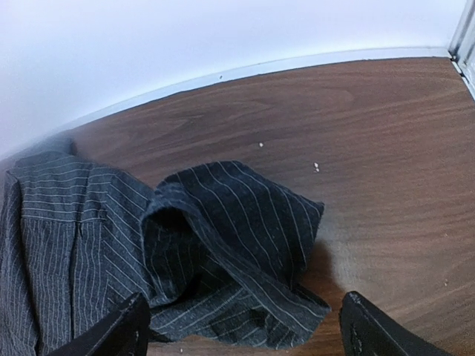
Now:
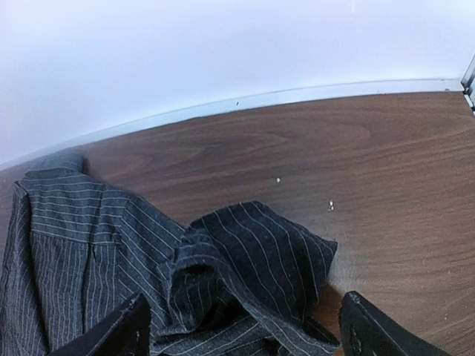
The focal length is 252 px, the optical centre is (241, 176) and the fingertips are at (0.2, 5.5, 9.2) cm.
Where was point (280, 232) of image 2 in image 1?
[259, 188]
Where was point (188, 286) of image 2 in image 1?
[165, 247]
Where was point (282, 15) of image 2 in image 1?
out of view
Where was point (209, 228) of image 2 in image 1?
[185, 184]
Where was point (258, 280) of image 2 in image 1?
[238, 239]
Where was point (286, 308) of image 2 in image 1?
[272, 272]
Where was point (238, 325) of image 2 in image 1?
[221, 292]
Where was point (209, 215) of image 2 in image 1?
[185, 171]
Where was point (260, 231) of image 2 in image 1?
[238, 187]
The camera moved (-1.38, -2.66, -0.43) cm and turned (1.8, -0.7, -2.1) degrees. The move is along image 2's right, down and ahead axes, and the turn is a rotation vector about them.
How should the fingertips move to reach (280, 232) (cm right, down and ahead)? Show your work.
In image 1: (259, 188)
Lens distortion: small
Without the rotation = (259, 188) rotated by (-1.8, 0.7, 2.1) degrees = (262, 197)
Parallax in y = 197 − 232 = -35 px
Pixels from centre = 197 − 176 = 21 px
Depth = (focal length × move down − pixels from centre × move ahead) ÷ parallax = (252 × (-2.66) − 21 × (-0.43)) ÷ (-35) = (-670.32 − (-9.03)) ÷ (-35) = -661.29 ÷ (-35) = 18.9 cm
Right of the camera = (x − centre x) × depth ÷ focal length = (280 − 241) × 18.9 ÷ 252 = 2.9 cm
Down from the camera = (y − centre y) × depth ÷ focal length = (232 − 176) × 18.9 ÷ 252 = 4.2 cm
Offset = (right, down, depth) − fingertips = (2.9, 4.2, 18.9) − (0.2, 5.5, 9.2) = (2.7, -1.3, 9.7) cm
Is that point where the fingertips would close? no
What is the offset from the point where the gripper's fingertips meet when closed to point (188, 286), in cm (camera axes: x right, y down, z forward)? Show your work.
In image 1: (165, 247)
Lens distortion: too large to triangulate
Depth ≈ 15.8 cm
Right of the camera ≈ -3.6 cm
Down from the camera ≈ 7.5 cm
Offset = (right, down, depth) − fingertips = (-3.6, 7.5, 15.8) − (0.2, 5.5, 9.2) = (-3.8, 2.0, 6.6) cm
Is that point where the fingertips would close? no
